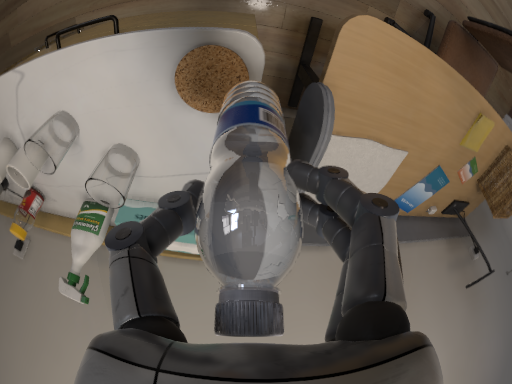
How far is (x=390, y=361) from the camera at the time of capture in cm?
2.1

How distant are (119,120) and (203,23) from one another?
0.769 feet

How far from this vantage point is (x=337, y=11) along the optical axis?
2.319 ft

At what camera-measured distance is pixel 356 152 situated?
493 millimetres

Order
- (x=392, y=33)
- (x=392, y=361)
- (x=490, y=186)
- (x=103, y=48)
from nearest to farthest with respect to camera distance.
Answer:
(x=392, y=361), (x=103, y=48), (x=392, y=33), (x=490, y=186)

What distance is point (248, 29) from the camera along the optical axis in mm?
271

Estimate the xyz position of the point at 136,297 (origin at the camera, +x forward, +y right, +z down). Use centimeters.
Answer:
(5.0, -3.6, 3.2)

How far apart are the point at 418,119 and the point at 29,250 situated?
1.319 metres

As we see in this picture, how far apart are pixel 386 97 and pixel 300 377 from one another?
504 millimetres

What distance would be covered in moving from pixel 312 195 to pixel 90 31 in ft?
2.879

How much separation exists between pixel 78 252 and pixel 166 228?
1.567 feet

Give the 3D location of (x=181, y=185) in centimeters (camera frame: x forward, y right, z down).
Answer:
(41.1, -15.3, -1.3)

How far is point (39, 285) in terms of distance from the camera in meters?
0.368

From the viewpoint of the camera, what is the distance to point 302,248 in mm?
643

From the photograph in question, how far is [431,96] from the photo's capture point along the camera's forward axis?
1.118 ft

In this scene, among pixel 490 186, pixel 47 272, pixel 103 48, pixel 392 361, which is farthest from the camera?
pixel 490 186

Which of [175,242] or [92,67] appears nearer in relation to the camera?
[92,67]

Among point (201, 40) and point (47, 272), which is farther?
point (47, 272)

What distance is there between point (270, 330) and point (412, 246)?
0.942m

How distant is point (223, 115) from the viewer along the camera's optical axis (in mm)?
151

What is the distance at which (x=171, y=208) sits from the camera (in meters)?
0.096

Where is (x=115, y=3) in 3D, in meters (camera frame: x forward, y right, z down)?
(0.582, -0.733, -0.983)

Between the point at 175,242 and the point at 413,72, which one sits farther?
the point at 175,242
